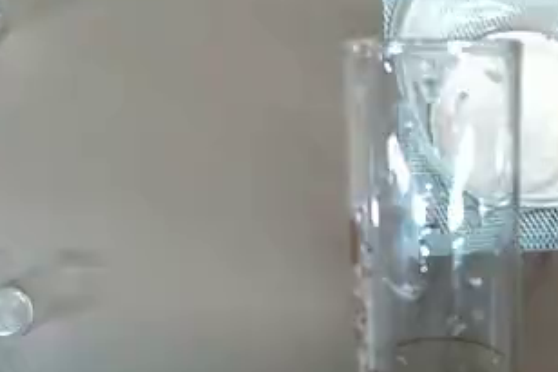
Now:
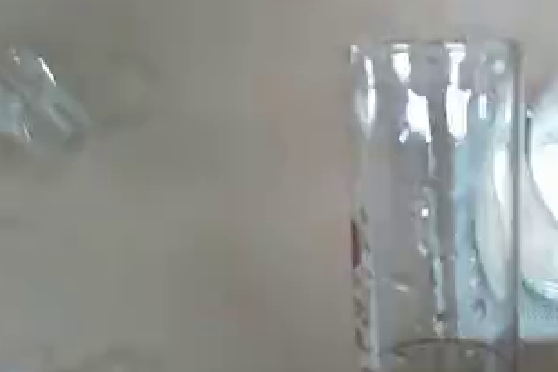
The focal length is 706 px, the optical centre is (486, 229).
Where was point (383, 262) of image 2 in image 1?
moved
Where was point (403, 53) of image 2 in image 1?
moved
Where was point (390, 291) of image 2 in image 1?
moved
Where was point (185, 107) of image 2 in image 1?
out of view
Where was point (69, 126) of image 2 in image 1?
out of view
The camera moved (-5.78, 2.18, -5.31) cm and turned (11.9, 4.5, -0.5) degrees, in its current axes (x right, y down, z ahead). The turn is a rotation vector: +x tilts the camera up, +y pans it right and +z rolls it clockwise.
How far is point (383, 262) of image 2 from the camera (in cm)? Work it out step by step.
In image 1: it moved, so can't triangulate
Estimated depth ~ 11.6 cm
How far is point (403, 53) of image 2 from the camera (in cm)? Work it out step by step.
In image 1: it moved, so can't triangulate
Estimated depth ~ 11.2 cm
